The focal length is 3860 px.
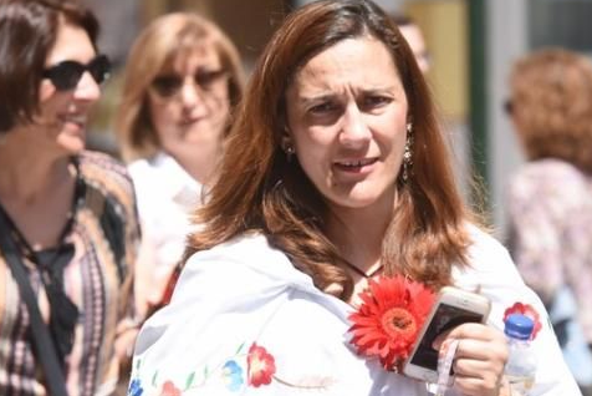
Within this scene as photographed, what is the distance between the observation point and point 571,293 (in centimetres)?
1356

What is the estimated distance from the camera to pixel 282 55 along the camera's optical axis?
6608mm

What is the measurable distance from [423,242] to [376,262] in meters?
0.13

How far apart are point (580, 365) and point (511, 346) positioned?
7048 mm

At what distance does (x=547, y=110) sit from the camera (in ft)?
45.6

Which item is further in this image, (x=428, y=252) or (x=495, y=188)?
(x=495, y=188)

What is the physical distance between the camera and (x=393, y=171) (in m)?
6.54

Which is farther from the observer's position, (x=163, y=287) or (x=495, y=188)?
(x=495, y=188)

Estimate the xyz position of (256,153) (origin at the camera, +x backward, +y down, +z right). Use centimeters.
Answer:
(-667, -8, -7)

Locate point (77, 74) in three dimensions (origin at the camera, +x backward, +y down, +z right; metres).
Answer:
(-8.80, -0.28, -0.50)

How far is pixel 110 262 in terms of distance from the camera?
8887 millimetres

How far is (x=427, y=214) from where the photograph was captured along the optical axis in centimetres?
667

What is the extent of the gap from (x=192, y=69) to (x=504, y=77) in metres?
12.9

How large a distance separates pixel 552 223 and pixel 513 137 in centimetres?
974

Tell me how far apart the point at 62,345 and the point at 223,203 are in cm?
190

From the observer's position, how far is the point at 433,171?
674 centimetres

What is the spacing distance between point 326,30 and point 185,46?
4260 mm

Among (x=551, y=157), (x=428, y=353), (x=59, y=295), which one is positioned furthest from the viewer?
(x=551, y=157)

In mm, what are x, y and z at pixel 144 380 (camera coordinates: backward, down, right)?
(-6511, 306, -254)

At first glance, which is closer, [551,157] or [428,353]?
[428,353]

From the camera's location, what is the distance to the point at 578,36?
23.3 meters

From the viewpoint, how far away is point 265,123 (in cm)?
668

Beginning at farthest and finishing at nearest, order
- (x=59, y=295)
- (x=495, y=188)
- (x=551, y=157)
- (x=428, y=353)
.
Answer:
(x=495, y=188)
(x=551, y=157)
(x=59, y=295)
(x=428, y=353)
